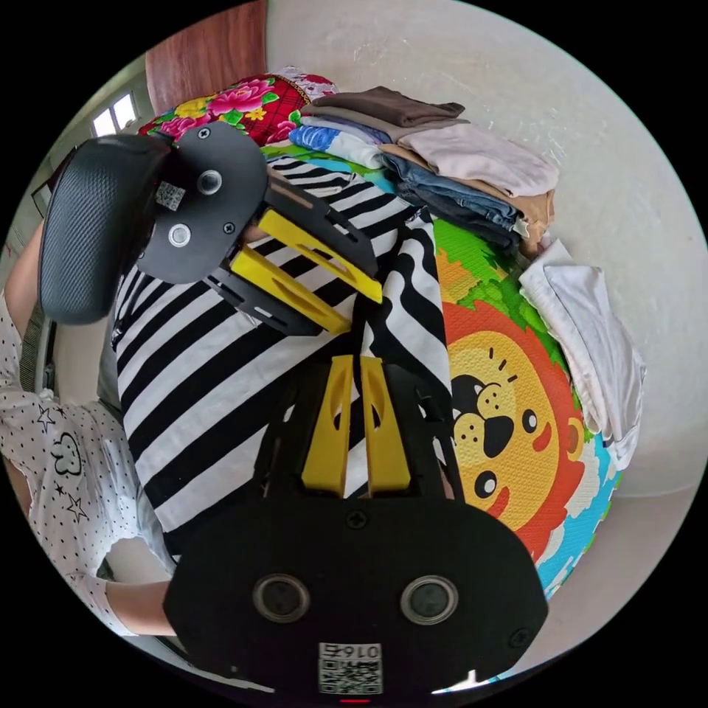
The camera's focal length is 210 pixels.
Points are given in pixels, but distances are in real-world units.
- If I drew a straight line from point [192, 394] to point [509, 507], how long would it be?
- Somewhere around 464 mm.
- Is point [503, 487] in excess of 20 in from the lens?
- No.
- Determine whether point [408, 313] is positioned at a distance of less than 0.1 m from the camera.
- No.
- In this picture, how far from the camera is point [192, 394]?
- The depth is 224 mm.
